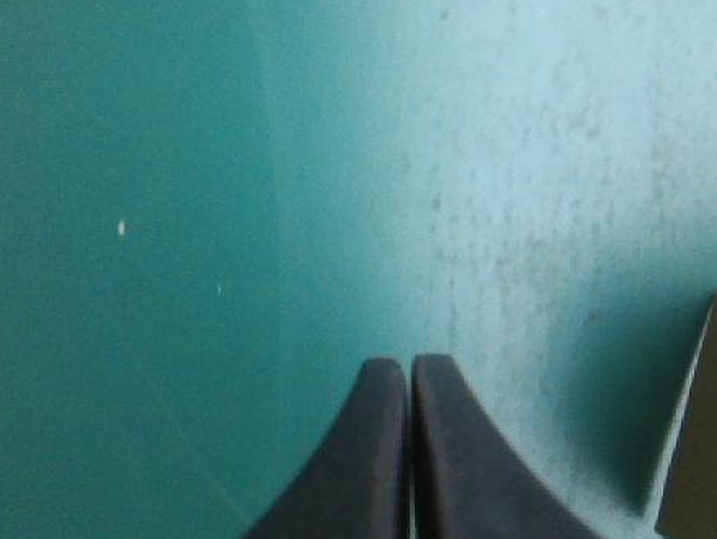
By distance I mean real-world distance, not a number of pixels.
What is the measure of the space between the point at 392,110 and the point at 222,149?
0.072 m

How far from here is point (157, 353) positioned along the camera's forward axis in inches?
12.83

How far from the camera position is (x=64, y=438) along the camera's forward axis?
32.4 cm

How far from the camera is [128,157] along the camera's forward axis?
1.087 ft

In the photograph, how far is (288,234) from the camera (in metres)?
0.328

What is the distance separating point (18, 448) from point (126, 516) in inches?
1.92

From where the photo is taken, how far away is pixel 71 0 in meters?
0.337

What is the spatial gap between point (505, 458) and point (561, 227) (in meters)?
0.251

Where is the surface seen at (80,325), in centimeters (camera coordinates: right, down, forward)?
(-10.8, 2.2, 32.7)

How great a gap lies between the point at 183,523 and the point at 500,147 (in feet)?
0.632

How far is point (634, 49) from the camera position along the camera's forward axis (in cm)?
33.1

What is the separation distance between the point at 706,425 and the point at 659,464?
29 mm

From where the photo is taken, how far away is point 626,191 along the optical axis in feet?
1.075

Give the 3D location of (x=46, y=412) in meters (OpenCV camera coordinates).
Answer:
(-0.119, 0.054, 0.325)

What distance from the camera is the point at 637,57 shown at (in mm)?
331

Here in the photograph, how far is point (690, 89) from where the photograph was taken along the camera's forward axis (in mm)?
330

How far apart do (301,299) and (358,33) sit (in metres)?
0.114

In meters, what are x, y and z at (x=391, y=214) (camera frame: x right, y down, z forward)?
(0.013, -0.022, 0.328)
